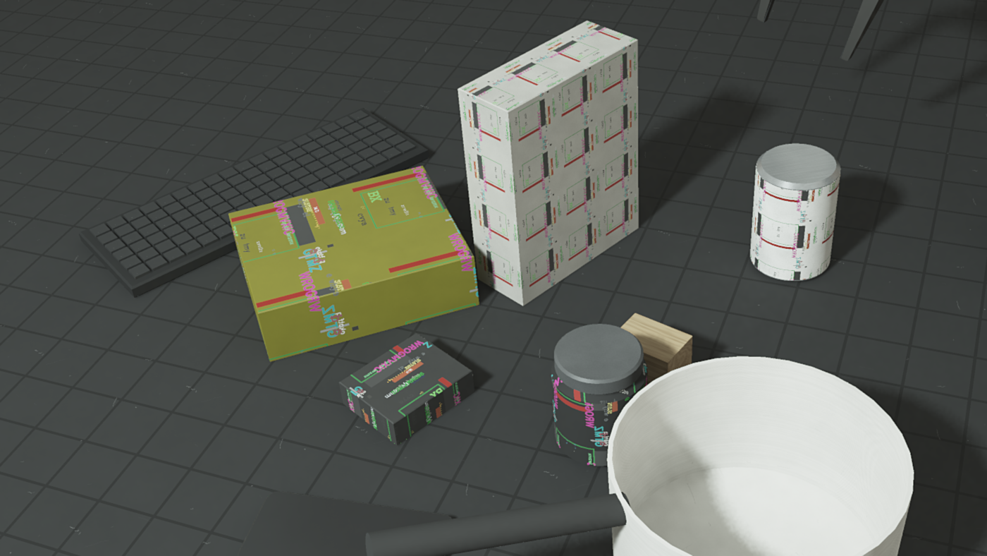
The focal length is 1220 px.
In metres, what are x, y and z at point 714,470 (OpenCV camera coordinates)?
(0.174, 0.151, 0.959)

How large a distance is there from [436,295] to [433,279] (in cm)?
1.9

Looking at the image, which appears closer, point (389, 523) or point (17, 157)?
point (389, 523)

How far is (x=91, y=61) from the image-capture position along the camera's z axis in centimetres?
161.2

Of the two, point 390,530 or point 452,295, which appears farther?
point 452,295

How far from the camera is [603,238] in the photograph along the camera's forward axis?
118.9cm

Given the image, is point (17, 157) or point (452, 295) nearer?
point (452, 295)

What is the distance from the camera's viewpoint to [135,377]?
3.625 feet

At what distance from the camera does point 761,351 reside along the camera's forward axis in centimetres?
107.0

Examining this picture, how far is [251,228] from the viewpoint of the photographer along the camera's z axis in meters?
1.176

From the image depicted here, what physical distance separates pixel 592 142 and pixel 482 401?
259mm

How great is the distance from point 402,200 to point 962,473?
0.563 metres

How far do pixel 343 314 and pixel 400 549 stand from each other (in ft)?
1.267

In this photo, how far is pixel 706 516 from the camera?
0.923 metres

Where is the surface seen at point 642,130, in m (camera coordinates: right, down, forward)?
(0.168, -0.165, 1.372)

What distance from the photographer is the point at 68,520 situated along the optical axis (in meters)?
0.975

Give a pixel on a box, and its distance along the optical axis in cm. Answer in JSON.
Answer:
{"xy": [552, 159], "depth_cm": 108.2}

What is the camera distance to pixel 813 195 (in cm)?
107.8
